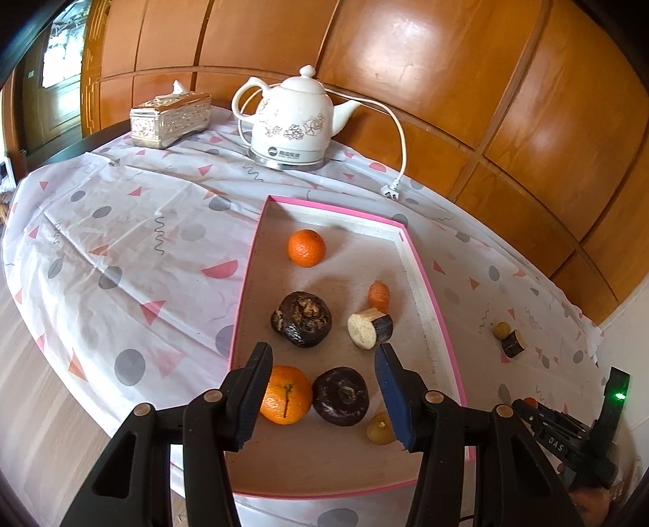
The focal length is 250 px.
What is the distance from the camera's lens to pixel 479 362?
25.1cm

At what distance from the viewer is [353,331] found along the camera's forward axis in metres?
0.214

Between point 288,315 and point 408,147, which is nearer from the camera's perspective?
point 288,315

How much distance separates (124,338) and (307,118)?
1.298 feet

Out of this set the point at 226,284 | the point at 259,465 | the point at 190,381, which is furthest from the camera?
the point at 226,284

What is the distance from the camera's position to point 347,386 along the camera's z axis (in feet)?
0.544

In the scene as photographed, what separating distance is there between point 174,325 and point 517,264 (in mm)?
657

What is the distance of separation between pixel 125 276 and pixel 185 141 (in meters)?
0.384

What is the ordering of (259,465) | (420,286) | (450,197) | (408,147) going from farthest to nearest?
(450,197) → (408,147) → (420,286) → (259,465)

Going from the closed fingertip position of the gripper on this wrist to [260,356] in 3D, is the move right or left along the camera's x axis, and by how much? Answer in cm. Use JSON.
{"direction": "left", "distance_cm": 2.6}

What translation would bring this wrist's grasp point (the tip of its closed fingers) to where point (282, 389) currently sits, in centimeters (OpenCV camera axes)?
(-2.4, 3.1, 1.2)

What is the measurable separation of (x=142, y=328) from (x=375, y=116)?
1.759ft

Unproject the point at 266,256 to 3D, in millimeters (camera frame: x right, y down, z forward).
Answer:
(-59, -28, 257)

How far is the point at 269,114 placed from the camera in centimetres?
34.3

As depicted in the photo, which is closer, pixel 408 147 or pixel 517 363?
pixel 517 363

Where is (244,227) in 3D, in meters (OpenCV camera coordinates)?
(-0.093, -0.066, 0.283)

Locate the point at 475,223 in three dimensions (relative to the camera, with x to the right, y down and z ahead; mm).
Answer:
(343, -133, 473)

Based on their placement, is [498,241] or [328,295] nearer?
[328,295]

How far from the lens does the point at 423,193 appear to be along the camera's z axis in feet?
1.557

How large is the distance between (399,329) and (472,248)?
26.9 centimetres

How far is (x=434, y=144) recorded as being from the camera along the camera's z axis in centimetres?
42.4

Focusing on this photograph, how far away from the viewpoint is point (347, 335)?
221mm

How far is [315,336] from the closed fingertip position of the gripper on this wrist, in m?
0.061

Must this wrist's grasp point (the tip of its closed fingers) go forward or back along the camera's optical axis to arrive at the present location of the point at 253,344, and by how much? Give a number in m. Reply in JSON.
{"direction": "forward", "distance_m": 0.060}

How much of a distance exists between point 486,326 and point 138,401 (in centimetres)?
41.1

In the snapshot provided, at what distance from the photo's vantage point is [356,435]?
0.163 metres

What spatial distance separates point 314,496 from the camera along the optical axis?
0.353 ft
